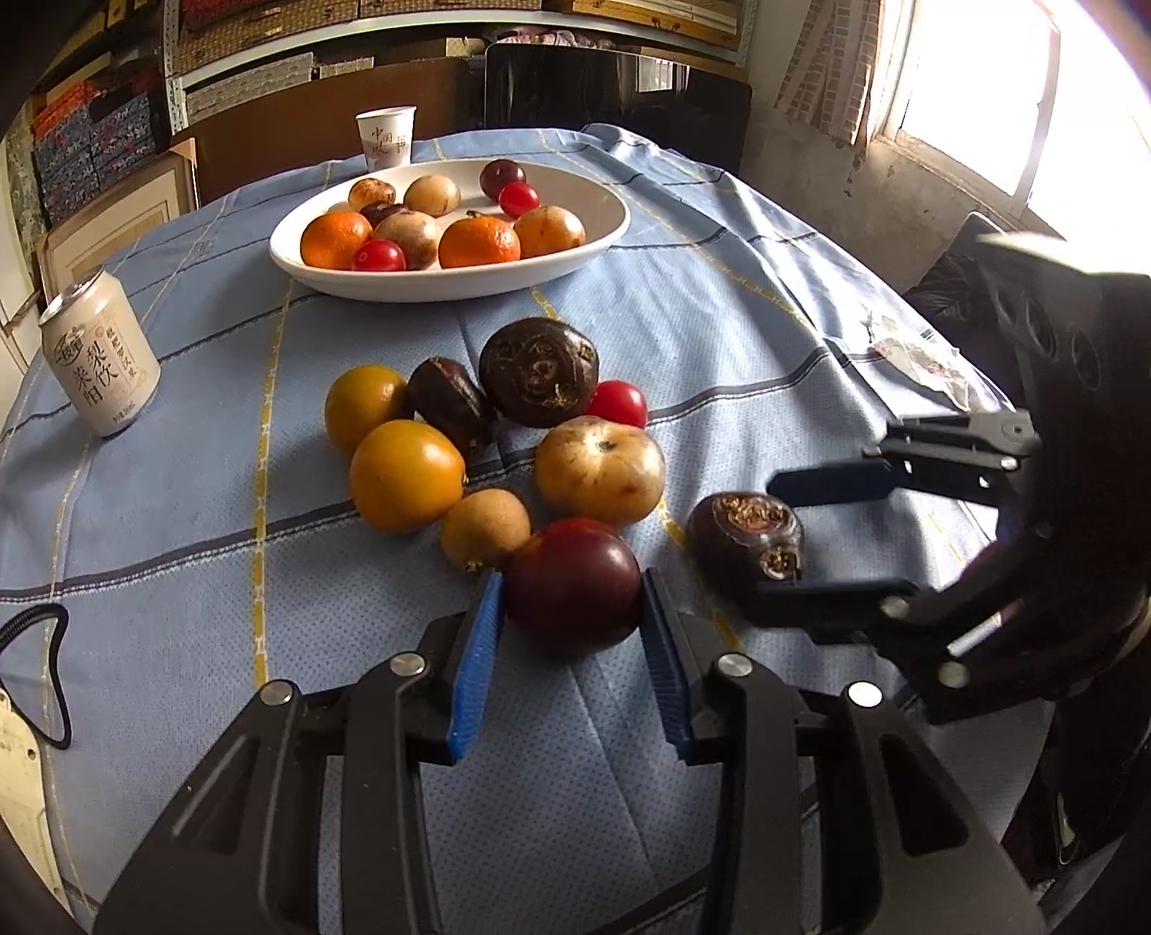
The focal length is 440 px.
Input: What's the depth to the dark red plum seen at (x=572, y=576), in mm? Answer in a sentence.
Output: The dark red plum seen at (x=572, y=576) appears at a camera distance of 109 mm.
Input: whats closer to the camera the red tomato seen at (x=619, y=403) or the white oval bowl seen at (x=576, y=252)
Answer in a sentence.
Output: Depth-wise, of the red tomato seen at (x=619, y=403) and the white oval bowl seen at (x=576, y=252), the nearer is the red tomato.
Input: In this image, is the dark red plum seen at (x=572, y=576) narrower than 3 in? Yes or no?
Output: yes
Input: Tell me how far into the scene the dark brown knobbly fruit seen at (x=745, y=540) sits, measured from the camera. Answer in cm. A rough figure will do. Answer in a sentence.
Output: The camera is separated from the dark brown knobbly fruit seen at (x=745, y=540) by 14 cm.
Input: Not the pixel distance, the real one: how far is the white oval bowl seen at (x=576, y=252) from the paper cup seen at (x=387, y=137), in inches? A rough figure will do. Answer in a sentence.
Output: As the crow flies, the white oval bowl seen at (x=576, y=252) to the paper cup seen at (x=387, y=137) is 15 in.
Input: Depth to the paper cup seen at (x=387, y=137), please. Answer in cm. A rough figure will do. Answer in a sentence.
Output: The z-distance from the camera to the paper cup seen at (x=387, y=137) is 37 cm.
